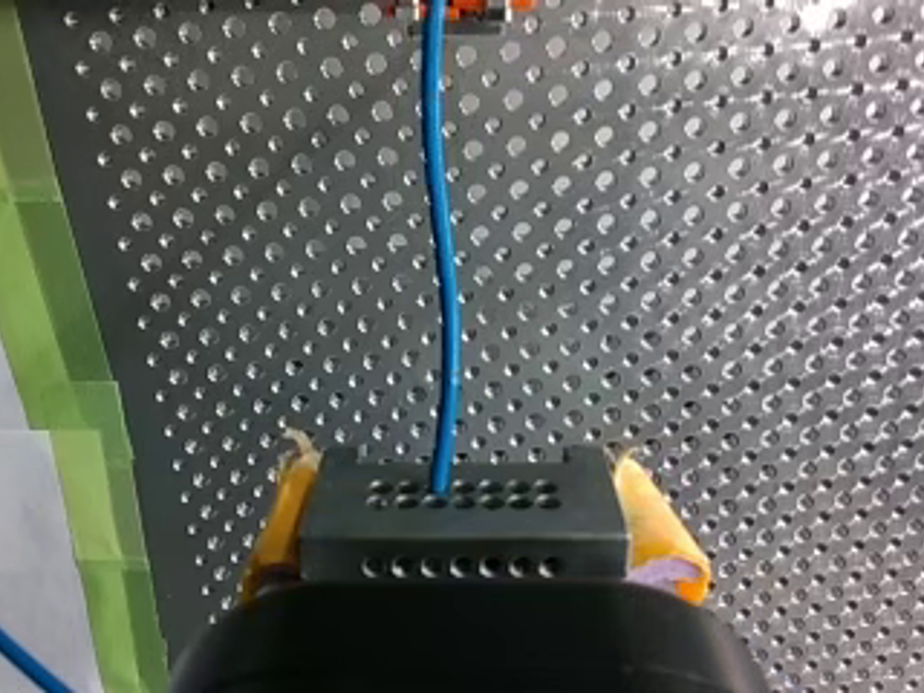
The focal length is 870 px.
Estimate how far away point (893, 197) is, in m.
0.41
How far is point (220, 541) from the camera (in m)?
0.49
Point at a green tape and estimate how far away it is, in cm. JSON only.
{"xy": [21, 290], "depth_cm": 42.9}
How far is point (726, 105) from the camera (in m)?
0.39
